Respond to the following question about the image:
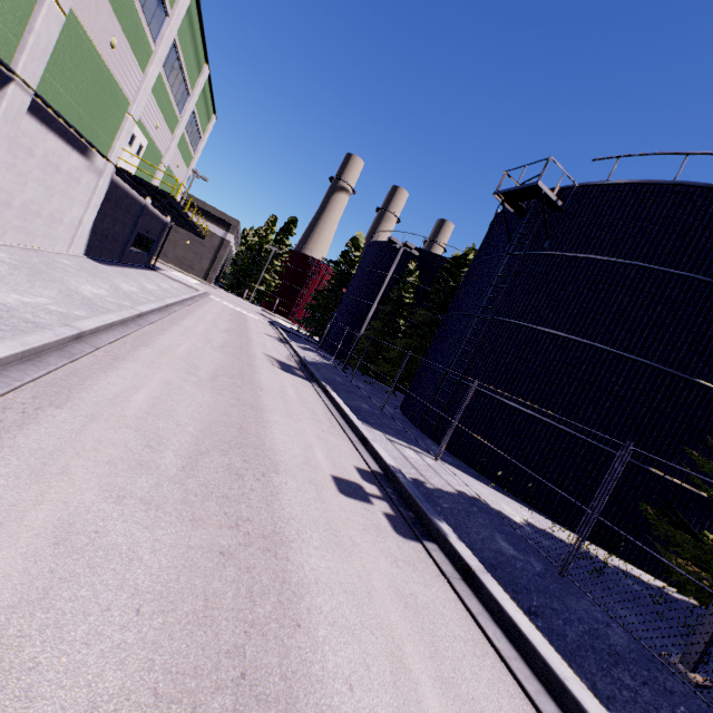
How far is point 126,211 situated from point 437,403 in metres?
22.8

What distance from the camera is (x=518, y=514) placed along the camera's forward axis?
422 inches

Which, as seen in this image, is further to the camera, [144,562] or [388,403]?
[388,403]

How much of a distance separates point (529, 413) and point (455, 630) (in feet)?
33.4

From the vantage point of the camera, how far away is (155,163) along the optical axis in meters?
24.1

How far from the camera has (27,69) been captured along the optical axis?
10.5 meters

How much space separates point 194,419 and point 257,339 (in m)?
15.6

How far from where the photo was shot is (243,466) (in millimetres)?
5918

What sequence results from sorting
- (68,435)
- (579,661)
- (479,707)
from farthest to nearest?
(579,661) → (68,435) → (479,707)

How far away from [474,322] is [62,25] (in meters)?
17.6

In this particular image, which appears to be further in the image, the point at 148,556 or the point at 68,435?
the point at 68,435

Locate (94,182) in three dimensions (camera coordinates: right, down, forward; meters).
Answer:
(-12.88, -8.56, 17.50)

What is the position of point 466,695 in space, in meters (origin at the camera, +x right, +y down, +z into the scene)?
(1.10, 3.40, 3.57)

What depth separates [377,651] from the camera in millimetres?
3586

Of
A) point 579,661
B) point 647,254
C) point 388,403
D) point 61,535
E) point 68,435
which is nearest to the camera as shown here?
point 61,535

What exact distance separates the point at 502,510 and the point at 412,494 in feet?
14.2

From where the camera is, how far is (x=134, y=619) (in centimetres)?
278

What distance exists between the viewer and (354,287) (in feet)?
117

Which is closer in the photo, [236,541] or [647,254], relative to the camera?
[236,541]

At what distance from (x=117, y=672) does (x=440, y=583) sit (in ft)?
14.0

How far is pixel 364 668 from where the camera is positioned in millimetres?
3324

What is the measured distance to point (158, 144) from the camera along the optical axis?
23.2 meters

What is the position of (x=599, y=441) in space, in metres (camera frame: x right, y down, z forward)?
(8.08, 2.83, 11.84)
